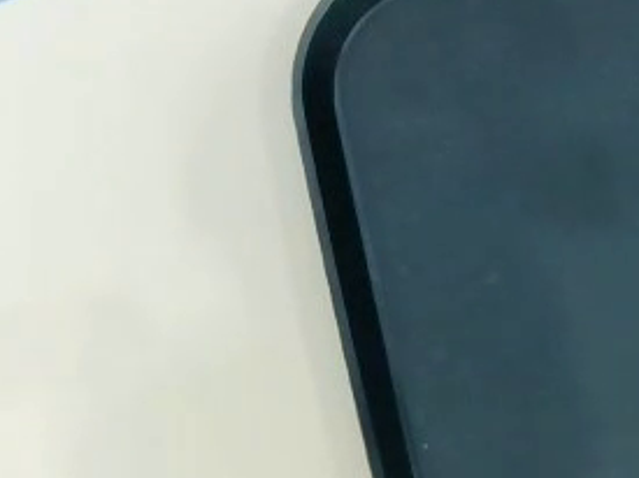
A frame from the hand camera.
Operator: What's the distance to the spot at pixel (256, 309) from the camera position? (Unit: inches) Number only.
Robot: 12.8
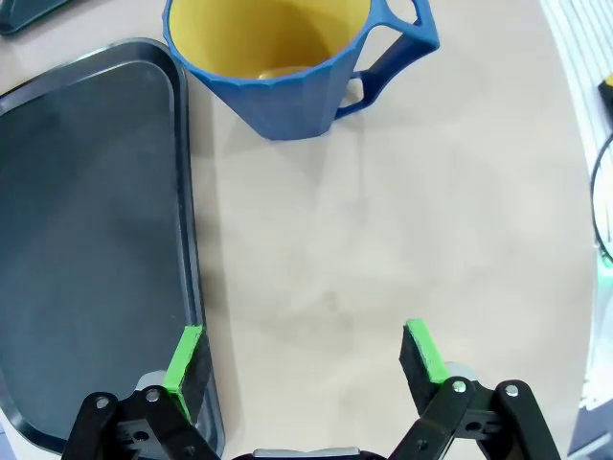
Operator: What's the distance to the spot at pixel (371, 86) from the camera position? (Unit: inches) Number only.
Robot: 7.3
